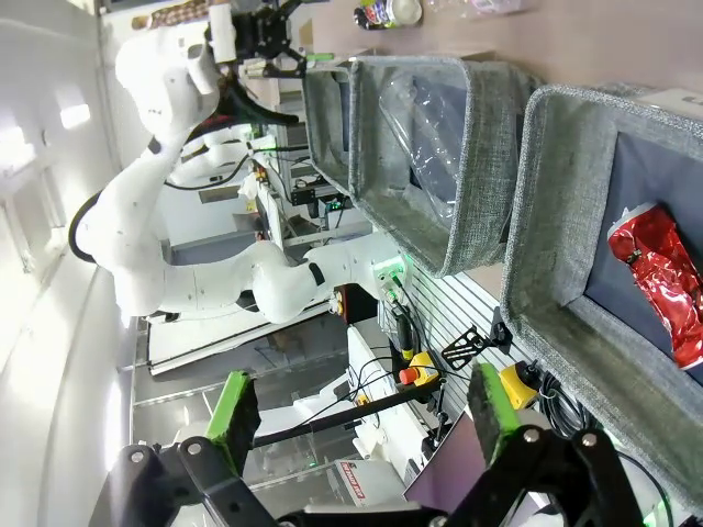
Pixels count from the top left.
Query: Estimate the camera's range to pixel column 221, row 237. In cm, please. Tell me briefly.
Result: The depth of pixel column 221, row 237 is 550.4 centimetres.
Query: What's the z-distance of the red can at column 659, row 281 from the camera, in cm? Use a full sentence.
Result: The distance between the lens and the red can at column 659, row 281 is 22.2 centimetres.
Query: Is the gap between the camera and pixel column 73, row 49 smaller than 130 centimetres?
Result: no
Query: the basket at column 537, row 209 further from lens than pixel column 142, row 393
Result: no
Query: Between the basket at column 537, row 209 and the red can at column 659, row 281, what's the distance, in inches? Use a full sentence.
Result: The distance separating the basket at column 537, row 209 and the red can at column 659, row 281 is roughly 4.9 inches.
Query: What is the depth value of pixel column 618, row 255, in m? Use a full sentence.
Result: The camera is separated from pixel column 618, row 255 by 0.252 metres.
